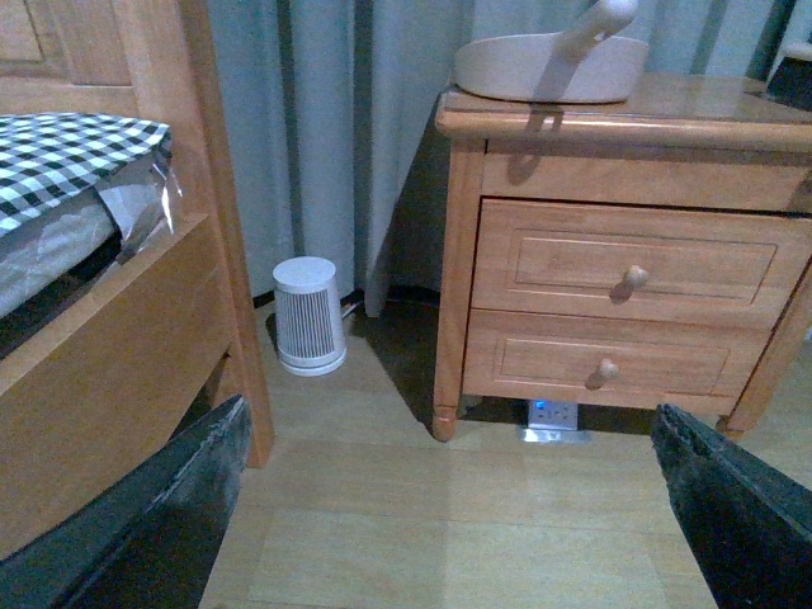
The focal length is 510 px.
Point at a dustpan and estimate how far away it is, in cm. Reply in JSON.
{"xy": [552, 70], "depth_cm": 52.6}
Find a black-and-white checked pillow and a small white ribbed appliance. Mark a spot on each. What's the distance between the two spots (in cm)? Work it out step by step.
Black-and-white checked pillow: at (70, 141), depth ≈ 39.4 cm
Small white ribbed appliance: at (307, 319), depth ≈ 88.0 cm
Offset across the image ≈ 17.5 cm
Depth offset = 88.0 − 39.4 = 48.6 cm
Straight-line distance = √(offset across the image² + depth offset²) = √(17.5² + 48.6²) = 51.7 cm
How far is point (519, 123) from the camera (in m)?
0.513
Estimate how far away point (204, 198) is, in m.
0.508
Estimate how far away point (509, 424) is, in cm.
82.9
